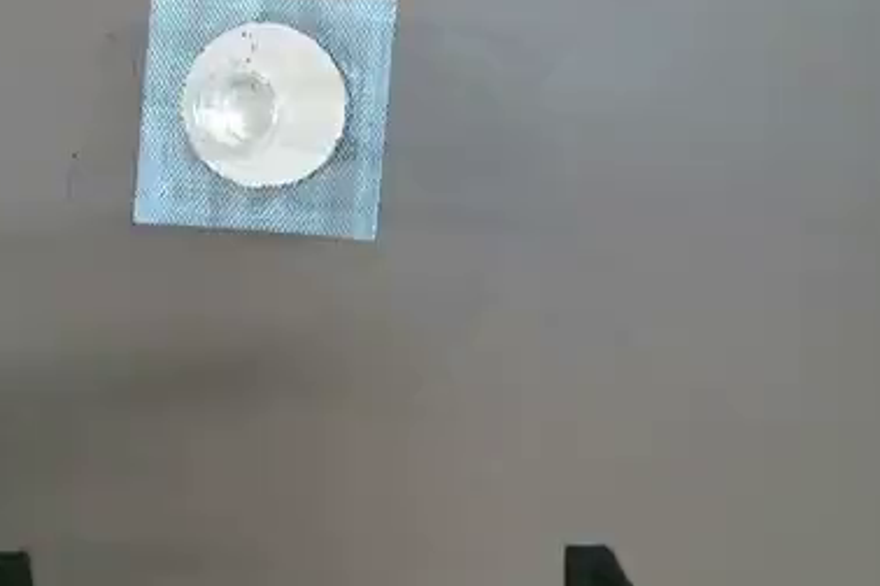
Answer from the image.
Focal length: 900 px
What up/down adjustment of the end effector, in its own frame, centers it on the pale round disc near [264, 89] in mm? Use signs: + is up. +94
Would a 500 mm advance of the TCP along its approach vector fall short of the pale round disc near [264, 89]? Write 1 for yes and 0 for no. 0
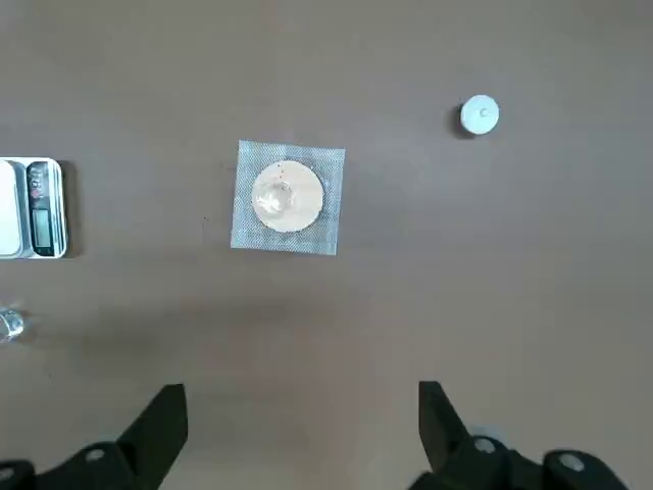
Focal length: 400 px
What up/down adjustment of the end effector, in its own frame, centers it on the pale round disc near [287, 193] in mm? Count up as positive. +80
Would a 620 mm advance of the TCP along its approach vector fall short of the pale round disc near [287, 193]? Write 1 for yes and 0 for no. 0
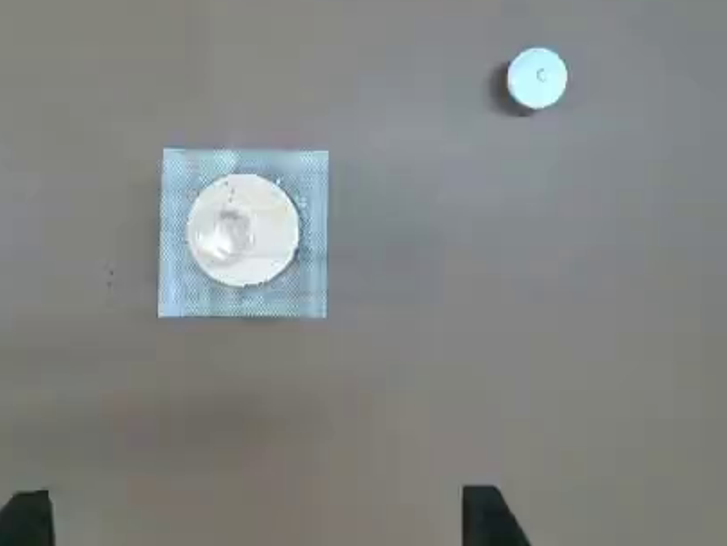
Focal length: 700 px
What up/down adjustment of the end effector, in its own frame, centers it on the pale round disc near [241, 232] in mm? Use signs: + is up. +25
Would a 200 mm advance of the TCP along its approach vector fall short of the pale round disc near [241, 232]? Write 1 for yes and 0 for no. 1
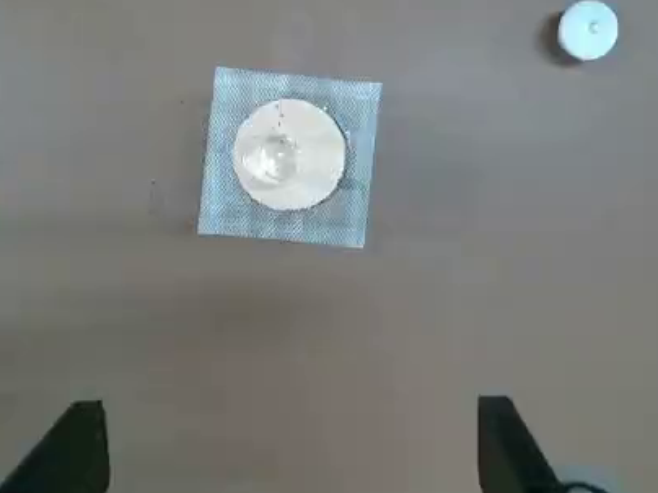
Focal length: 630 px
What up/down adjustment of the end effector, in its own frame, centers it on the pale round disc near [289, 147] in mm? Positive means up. +44
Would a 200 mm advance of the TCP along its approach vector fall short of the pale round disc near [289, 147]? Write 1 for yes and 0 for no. 1
